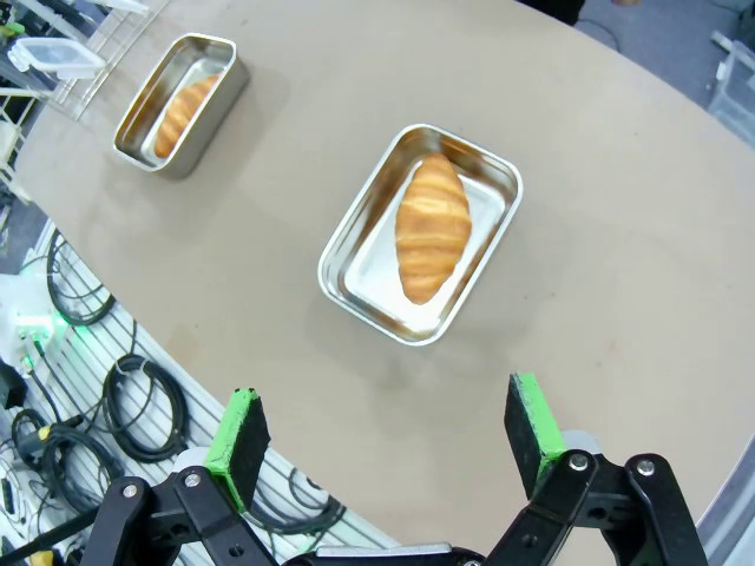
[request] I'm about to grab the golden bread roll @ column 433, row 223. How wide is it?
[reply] Looks like 6.8 centimeters.
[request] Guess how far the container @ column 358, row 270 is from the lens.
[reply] It's roughly 43.0 centimeters from the lens.
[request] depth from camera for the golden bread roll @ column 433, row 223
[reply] 37.1 centimeters from the camera.
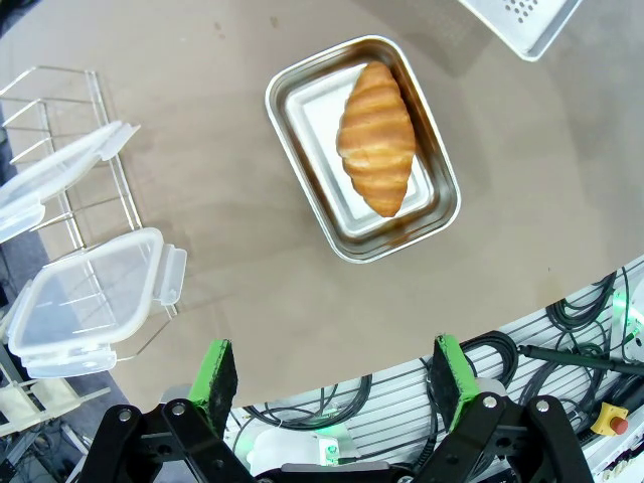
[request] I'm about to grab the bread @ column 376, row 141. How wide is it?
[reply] Looks like 6.9 centimeters.
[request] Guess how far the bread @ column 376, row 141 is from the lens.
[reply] It's roughly 31.1 centimeters from the lens.
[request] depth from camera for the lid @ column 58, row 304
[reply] 31.7 centimeters from the camera.
